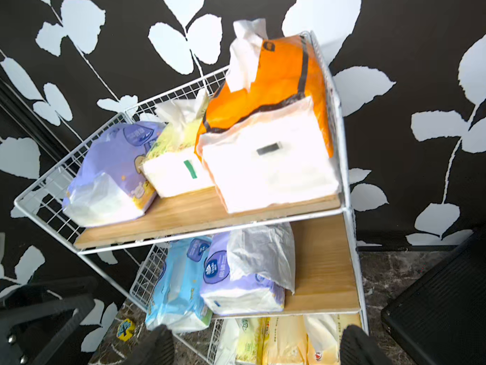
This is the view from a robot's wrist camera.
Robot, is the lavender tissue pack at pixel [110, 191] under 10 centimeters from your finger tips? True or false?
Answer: false
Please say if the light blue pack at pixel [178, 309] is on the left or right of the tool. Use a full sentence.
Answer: To bring the tool in line with the light blue pack at pixel [178, 309], nudge it left.
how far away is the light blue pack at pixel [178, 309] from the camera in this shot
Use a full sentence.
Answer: The camera sees the light blue pack at pixel [178, 309] at a depth of 30.3 centimeters.
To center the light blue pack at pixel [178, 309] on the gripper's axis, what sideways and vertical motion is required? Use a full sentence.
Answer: Aligning the claw with the light blue pack at pixel [178, 309] in the end effector's frame takes 9.8 centimeters left and 16.6 centimeters down.
